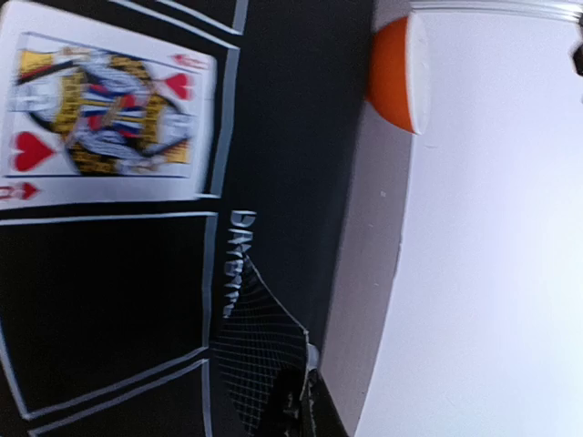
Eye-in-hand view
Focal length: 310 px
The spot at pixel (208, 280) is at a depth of 140 millimeters.
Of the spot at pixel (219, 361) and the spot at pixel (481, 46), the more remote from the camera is the spot at pixel (481, 46).
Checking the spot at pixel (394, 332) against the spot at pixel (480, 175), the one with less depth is the spot at pixel (480, 175).
